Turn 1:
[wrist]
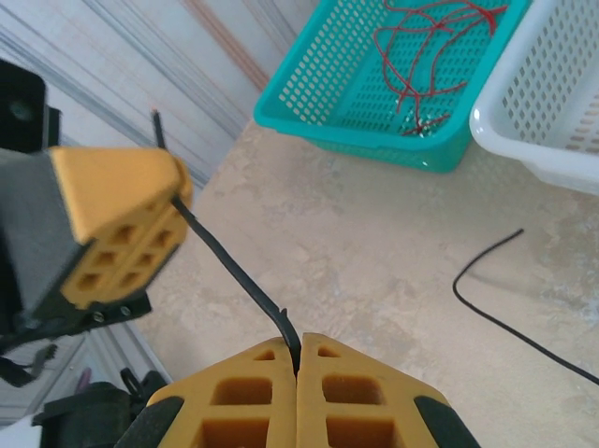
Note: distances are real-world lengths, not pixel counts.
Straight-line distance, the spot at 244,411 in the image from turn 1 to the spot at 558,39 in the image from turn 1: 39 centimetres.
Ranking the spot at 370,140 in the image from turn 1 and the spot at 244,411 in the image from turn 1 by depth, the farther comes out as the spot at 370,140 in the image from turn 1.
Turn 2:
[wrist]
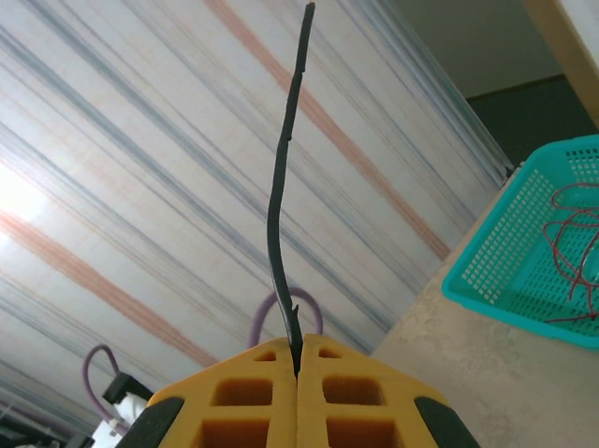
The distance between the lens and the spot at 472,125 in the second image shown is 84 centimetres.
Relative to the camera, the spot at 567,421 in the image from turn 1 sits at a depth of 26 centimetres.
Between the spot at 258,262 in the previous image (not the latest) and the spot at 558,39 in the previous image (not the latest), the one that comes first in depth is the spot at 558,39 in the previous image (not the latest).
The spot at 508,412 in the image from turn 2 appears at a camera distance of 51 centimetres.
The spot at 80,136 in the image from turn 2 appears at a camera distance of 63 centimetres.
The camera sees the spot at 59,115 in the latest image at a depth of 62 centimetres.
